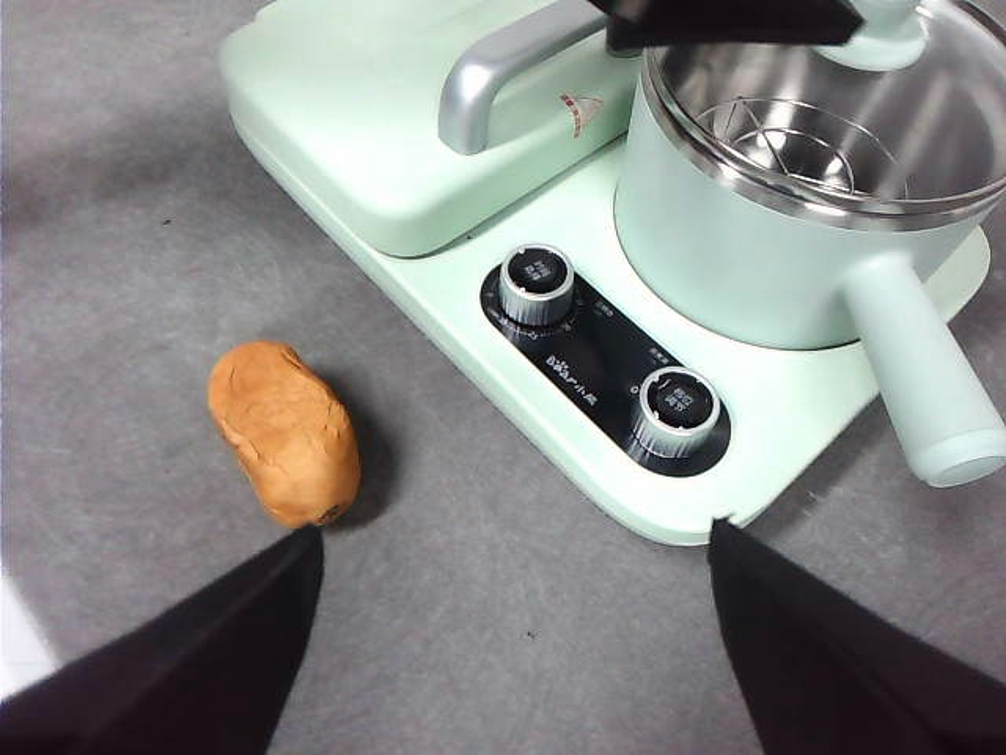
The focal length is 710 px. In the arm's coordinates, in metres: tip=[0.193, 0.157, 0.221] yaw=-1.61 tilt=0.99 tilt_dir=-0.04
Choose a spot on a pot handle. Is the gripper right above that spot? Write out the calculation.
Pot handle: pixel (945, 417)
Spot straight below the gripper: (510, 738)
Error right in the picture ~ 0.141 m
Error up in the picture ~ 0.079 m
Picture right, in the arm's axes = (cos(yaw), sin(yaw)) = (cos(-1.61), sin(-1.61)) = (-0.039, -0.999)
Picture up, in the arm's axes = (-sin(yaw), cos(yaw)) = (0.999, -0.039)
Move = error right * picture right + error up * picture up = 0.141 * (-0.039, -0.999) + 0.079 * (0.999, -0.039) = (0.073, -0.144) m
New position = tip + move = (0.193, 0.157) + (0.073, -0.144) = (0.266, 0.013) m
Distance to move = sqrt(0.073**2 + (-0.144)**2) = 0.161 m
Lined up (within 0.02 m)? 0.161 >= 0.02, so no
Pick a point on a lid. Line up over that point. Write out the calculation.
Lid: pixel (811, 101)
Spot straight below the gripper: (510, 738)
Error right in the picture ~ 0.138 m
Error up in the picture ~ 0.254 m
Picture right, in the arm's axes = (cos(yaw), sin(yaw)) = (cos(-1.61), sin(-1.61)) = (-0.039, -0.999)
Picture up, in the arm's axes = (-sin(yaw), cos(yaw)) = (0.999, -0.039)
Move = error right * picture right + error up * picture up = 0.138 * (-0.039, -0.999) + 0.254 * (0.999, -0.039) = (0.248, -0.148) m
New position = tip + move = (0.193, 0.157) + (0.248, -0.148) = (0.441, 0.009) m
Distance to move = sqrt(0.248**2 + (-0.148)**2) = 0.289 m
Lined up before the move (within 0.02 m)? 0.289 >= 0.02, so no
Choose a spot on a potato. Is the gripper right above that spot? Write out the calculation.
Potato: pixel (285, 423)
Spot straight below the gripper: (510, 738)
Error right in the picture ~ -0.098 m
Error up in the picture ~ 0.112 m
Picture right, in the arm's axes = (cos(yaw), sin(yaw)) = (cos(-1.61), sin(-1.61)) = (-0.039, -0.999)
Picture up, in the arm's axes = (-sin(yaw), cos(yaw)) = (0.999, -0.039)
Move = error right * picture right + error up * picture up = -0.098 * (-0.039, -0.999) + 0.112 * (0.999, -0.039) = (0.116, 0.094) m
New position = tip + move = (0.193, 0.157) + (0.116, 0.094) = (0.309, 0.251) m
Distance to move = sqrt(0.116**2 + 0.094**2) = 0.149 m
Lined up (within 0.02 m)? 0.149 >= 0.02, so no
